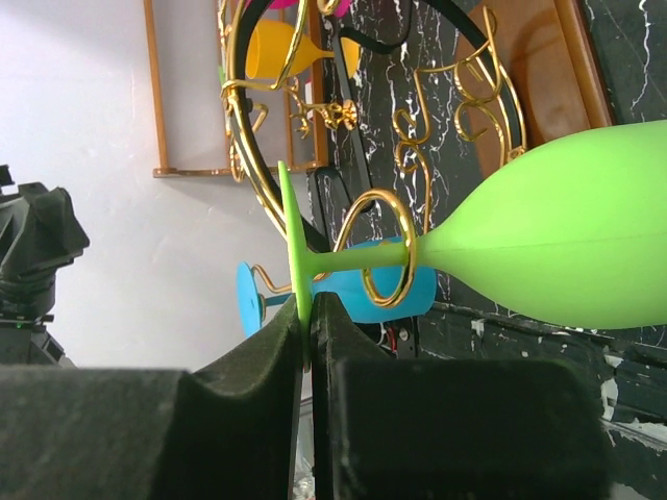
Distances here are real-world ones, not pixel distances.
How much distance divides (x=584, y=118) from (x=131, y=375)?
394mm

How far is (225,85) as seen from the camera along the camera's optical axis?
26.0 centimetres

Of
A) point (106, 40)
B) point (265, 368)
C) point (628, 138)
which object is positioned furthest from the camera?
point (106, 40)

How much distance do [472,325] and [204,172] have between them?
0.592m

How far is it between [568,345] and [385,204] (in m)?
0.331

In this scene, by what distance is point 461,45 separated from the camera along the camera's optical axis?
439mm

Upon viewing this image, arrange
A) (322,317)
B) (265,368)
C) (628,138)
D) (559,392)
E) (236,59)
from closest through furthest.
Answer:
(559,392) < (265,368) < (322,317) < (628,138) < (236,59)

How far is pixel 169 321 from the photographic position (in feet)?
2.759

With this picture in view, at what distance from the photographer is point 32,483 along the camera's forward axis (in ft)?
0.092

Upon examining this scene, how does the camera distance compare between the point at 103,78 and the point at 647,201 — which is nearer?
the point at 647,201

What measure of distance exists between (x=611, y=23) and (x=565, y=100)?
0.198ft

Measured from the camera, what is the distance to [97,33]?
0.750m

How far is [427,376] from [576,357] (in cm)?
42.8

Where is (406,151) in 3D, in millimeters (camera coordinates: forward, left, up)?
(570, -101, 142)

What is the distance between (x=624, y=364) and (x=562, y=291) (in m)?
0.283

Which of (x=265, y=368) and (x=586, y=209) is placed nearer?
(x=265, y=368)

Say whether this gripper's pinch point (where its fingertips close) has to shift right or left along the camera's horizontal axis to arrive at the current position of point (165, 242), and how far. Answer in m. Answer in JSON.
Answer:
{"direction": "left", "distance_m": 0.335}

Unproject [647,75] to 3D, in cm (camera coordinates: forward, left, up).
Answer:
(30.1, -23.3, 13.2)

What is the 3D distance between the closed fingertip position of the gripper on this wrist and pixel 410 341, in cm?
50.2

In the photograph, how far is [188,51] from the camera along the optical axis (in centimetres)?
81.1

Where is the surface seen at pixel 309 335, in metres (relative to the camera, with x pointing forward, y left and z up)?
(0.126, 0.008, -0.025)

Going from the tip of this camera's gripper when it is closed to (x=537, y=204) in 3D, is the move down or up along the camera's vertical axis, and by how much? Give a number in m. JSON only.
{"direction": "up", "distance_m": 0.033}

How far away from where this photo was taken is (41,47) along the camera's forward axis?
28.17 inches

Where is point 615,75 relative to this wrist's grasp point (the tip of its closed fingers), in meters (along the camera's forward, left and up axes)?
(0.171, -0.230, 0.158)

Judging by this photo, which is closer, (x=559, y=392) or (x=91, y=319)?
(x=559, y=392)

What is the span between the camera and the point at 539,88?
1.194 feet

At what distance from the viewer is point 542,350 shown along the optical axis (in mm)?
421
